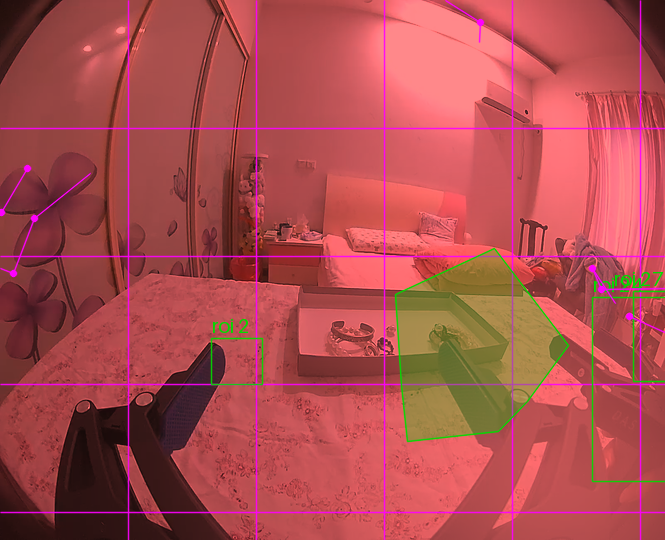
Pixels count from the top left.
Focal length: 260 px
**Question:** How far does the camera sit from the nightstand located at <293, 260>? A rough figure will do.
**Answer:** 7 feet.

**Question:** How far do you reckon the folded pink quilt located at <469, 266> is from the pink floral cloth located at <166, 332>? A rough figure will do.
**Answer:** 5 feet.

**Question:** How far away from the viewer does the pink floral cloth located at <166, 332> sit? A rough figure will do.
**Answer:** 1 foot.

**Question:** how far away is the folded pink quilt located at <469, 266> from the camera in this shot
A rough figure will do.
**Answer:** 4 feet.

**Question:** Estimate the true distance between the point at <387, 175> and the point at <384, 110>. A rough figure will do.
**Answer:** 2 feet.

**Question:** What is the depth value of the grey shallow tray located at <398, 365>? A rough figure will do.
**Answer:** 1 foot.

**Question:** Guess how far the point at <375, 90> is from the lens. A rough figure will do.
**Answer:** 7 feet.

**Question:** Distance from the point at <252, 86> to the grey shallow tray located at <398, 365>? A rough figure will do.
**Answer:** 9 feet.

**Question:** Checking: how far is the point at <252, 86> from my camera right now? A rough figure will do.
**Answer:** 6 feet.

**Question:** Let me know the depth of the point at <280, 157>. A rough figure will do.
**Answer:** 7 feet.

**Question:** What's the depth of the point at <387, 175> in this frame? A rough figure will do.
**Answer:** 8 feet.

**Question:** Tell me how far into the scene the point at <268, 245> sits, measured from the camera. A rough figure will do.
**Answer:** 7 feet.

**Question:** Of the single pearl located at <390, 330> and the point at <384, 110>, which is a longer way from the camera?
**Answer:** The point at <384, 110>.

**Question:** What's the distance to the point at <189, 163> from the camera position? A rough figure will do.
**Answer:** 4 feet.

